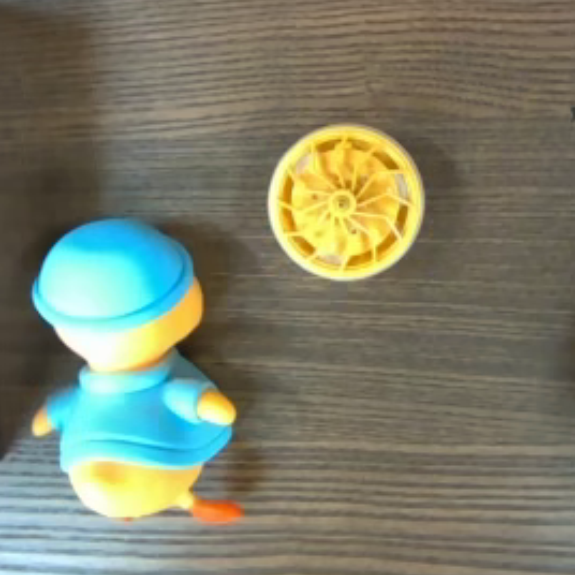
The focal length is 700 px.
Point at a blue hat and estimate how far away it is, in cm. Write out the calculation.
Pixel: (112, 282)
Edges: (41, 274), (192, 274)
Apparent size = 192 - 41 = 151 px
Physical size ≈ 4.9 cm
Depth = focal length · physical size / apparent size = 700 · 4.9 / 151 = 22.7 cm
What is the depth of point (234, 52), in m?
0.254
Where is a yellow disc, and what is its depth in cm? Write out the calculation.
Pixel: (346, 192)
Edges: (291, 148), (401, 257)
Apparent size = √((401 - 291)² + (257 - 148)²) = 155 px
Physical size ≈ 5.1 cm
Depth = focal length · physical size / apparent size = 700 · 5.1 / 155 = 23.0 cm
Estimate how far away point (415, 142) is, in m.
0.249
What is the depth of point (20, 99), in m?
0.268
